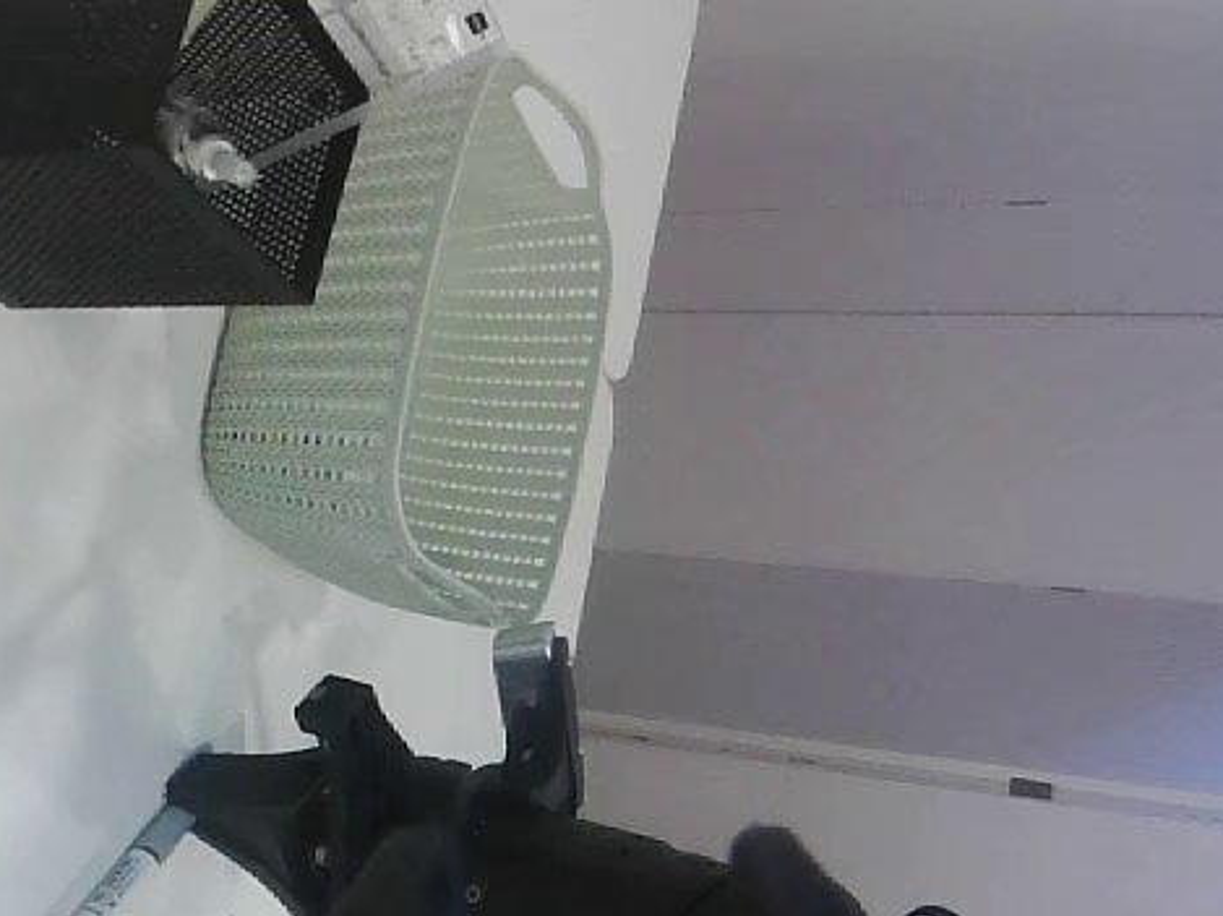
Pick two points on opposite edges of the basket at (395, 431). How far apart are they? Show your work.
True size ≈ 20.3 cm
Opposite edges: (357, 592), (478, 68)
Size in the image = √((478 - 357)² + (592 - 68)²) = 538 px
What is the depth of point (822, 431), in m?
1.899
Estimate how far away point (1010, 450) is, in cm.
179.2
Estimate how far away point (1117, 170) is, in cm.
151.8
